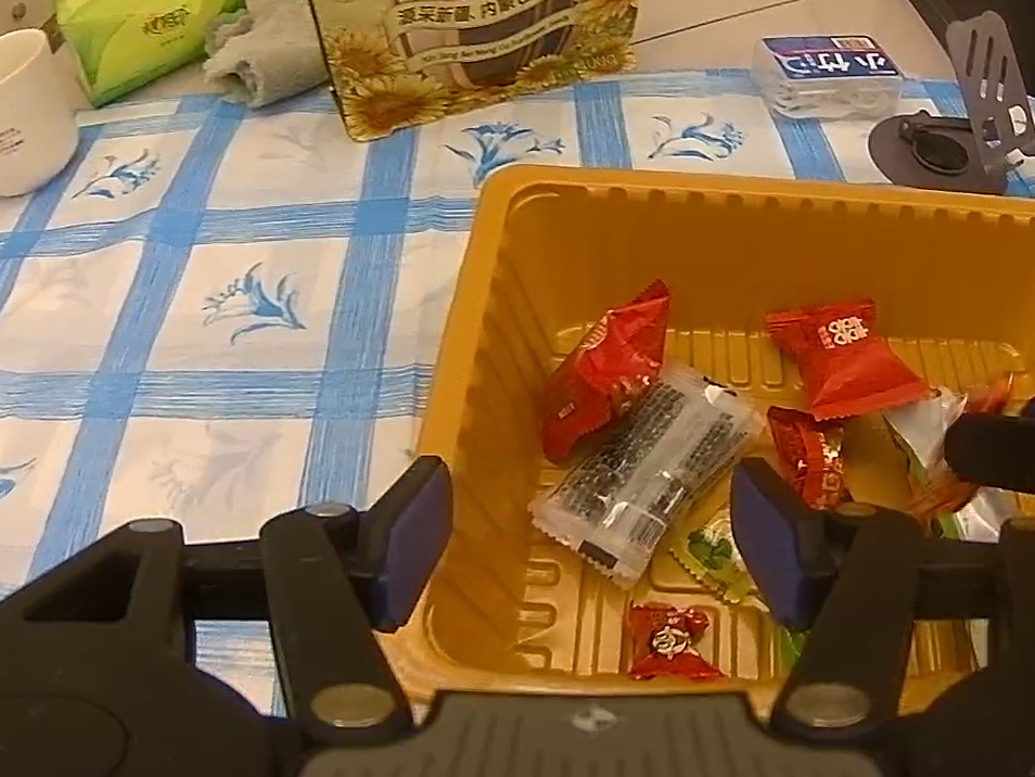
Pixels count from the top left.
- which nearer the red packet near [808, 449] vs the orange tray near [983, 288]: The red packet.
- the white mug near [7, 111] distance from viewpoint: 15.0in.
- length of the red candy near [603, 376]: 2.8in.
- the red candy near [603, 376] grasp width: 1.2in.
